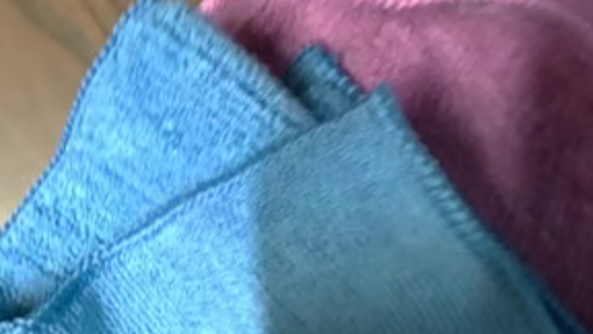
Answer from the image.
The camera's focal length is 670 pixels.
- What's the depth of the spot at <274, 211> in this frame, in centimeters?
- I'd estimate 14.7 centimeters.
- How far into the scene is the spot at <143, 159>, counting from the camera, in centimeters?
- I'd estimate 16.2 centimeters.
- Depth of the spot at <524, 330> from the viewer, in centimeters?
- 13.3 centimeters, roughly.
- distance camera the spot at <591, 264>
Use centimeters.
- Estimated at 17.2 centimeters.
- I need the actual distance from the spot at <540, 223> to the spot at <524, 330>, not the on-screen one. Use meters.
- approx 0.048 meters
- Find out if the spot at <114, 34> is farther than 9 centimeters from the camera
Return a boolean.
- True
